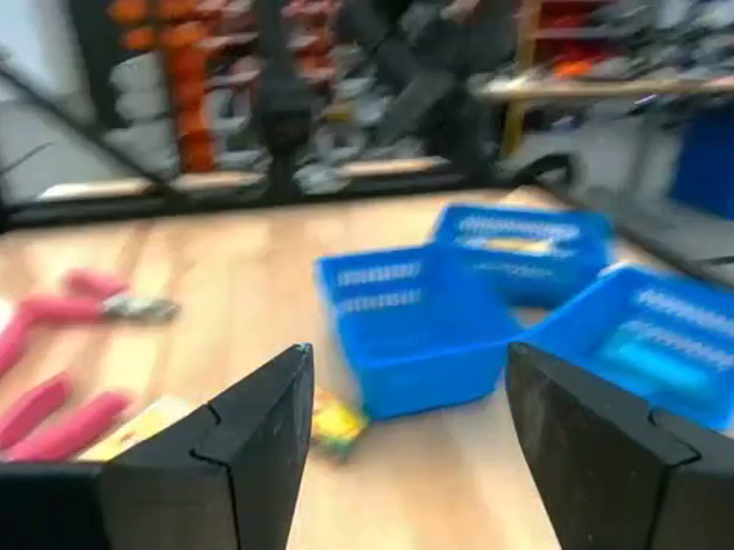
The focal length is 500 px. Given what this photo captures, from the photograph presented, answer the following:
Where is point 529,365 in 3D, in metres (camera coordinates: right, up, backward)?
(0.031, -0.017, -0.093)

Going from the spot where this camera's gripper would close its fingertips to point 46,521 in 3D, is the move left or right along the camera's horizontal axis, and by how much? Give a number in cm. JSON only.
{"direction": "left", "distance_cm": 3.4}

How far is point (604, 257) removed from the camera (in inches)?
16.76

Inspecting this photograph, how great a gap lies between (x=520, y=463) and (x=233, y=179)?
596mm

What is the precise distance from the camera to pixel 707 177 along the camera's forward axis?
3.205 meters

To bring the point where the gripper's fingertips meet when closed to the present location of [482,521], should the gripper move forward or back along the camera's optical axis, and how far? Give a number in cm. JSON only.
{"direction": "forward", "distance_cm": 15.2}

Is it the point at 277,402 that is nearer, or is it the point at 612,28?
the point at 277,402

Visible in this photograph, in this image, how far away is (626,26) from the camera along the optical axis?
391.5cm

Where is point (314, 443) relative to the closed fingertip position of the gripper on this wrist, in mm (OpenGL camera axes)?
(-43, -85, -193)

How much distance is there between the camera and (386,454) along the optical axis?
0.992ft

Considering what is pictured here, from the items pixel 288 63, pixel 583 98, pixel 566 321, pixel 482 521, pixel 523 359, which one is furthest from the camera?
pixel 583 98

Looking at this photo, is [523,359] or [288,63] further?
[288,63]

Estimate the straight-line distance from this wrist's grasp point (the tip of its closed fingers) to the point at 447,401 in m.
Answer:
0.228

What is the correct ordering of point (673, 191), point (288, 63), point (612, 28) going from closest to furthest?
1. point (288, 63)
2. point (673, 191)
3. point (612, 28)

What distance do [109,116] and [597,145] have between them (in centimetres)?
398.2

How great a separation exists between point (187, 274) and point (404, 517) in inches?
14.01

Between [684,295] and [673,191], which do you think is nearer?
[684,295]

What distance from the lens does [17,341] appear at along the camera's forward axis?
398 mm

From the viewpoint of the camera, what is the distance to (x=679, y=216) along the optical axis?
320.3cm

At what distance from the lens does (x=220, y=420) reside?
0.223ft

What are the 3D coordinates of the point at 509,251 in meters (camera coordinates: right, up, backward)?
(0.122, 0.020, -0.419)

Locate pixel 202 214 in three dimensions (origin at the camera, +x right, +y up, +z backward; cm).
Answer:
(-22.6, 8.3, -67.7)

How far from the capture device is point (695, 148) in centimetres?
327.2

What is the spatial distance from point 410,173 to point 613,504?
753 millimetres

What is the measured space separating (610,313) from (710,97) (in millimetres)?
3427

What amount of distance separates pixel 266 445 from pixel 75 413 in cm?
30.5

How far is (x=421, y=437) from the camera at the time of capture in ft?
1.032
